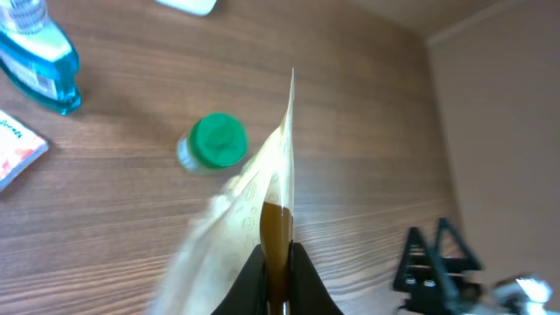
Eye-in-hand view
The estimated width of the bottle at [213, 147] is 0.061 m.
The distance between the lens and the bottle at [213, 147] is 0.330 m.
